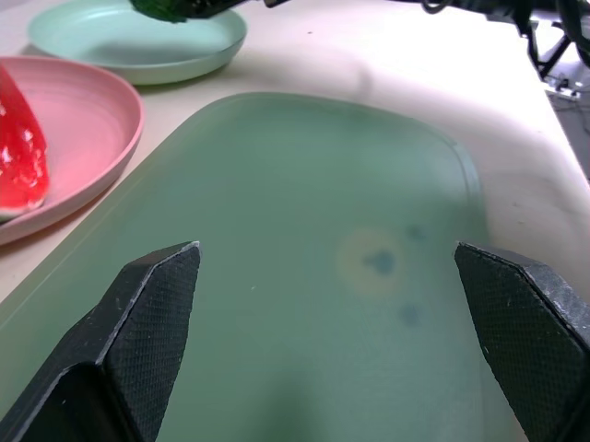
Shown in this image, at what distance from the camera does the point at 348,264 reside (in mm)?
187

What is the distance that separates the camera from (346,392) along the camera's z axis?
0.470 feet

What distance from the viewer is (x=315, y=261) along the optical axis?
186 millimetres

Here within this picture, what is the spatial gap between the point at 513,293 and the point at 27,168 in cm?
23.3

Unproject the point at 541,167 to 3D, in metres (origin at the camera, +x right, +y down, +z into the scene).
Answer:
(0.185, -0.042, 0.270)

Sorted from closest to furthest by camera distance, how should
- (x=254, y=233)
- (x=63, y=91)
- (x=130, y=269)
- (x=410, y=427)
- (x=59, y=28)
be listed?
(x=130, y=269) < (x=410, y=427) < (x=254, y=233) < (x=63, y=91) < (x=59, y=28)

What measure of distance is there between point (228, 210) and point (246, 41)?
0.270 m

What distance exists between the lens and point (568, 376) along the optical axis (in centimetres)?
6.0

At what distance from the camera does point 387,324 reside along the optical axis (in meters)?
0.165

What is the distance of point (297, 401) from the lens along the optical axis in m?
0.139

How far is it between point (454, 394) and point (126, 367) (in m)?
0.132

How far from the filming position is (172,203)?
0.211 m

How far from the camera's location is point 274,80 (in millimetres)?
337

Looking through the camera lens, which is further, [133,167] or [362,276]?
[133,167]

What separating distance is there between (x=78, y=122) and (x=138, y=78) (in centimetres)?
6.3

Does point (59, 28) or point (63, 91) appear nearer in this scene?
point (63, 91)

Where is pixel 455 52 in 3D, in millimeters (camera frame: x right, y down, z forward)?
(190, -201, 424)

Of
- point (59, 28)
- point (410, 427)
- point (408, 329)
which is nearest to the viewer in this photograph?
point (410, 427)

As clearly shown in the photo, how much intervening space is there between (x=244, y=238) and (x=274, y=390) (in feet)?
0.267

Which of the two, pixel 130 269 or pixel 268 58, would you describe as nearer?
pixel 130 269

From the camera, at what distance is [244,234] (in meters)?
0.197

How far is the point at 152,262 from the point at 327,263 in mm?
119

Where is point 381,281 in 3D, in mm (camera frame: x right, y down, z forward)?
(43, 29, 181)
